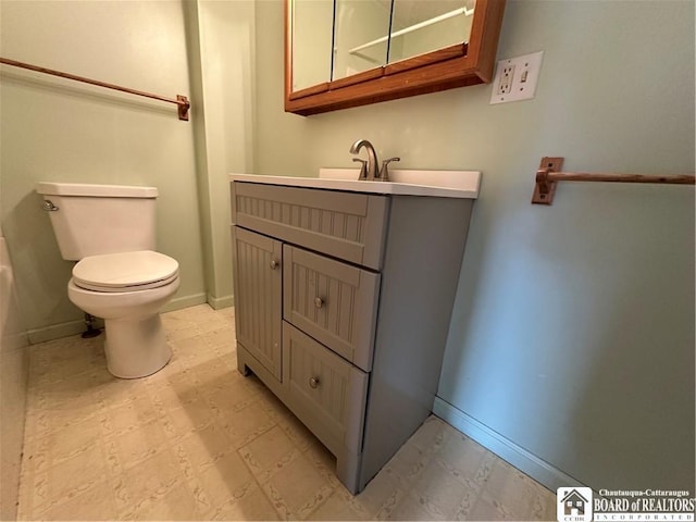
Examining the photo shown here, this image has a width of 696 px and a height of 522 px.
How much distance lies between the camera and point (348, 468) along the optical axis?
2.58ft

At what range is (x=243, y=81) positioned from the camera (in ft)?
5.26

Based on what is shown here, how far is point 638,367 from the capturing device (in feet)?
2.23

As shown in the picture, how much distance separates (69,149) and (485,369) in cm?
199

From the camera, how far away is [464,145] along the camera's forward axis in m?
0.89

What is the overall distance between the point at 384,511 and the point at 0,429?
39.5 inches

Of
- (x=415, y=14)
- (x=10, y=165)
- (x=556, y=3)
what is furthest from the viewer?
(x=10, y=165)

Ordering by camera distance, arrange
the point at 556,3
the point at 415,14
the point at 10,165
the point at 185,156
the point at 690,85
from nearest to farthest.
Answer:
the point at 690,85
the point at 556,3
the point at 415,14
the point at 10,165
the point at 185,156

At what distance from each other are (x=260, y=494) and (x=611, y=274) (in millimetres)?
1098

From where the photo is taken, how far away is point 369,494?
805 millimetres

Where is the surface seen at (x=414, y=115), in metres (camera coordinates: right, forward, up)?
(0.24, 0.99, 0.52)

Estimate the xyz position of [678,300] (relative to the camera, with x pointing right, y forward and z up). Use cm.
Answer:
(74, 62, -9)

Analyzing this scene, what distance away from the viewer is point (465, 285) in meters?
0.95

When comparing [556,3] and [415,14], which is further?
[415,14]

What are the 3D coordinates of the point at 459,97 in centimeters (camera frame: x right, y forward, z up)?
(35, 88, 52)

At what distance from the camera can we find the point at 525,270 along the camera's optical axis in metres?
0.82

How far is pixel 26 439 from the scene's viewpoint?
0.87 meters

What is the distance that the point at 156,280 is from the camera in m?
1.04

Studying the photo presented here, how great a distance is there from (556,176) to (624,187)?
141 millimetres

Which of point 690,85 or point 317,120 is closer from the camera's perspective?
point 690,85

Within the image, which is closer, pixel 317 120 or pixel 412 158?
pixel 412 158

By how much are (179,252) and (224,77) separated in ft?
3.44

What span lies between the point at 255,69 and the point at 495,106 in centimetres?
143
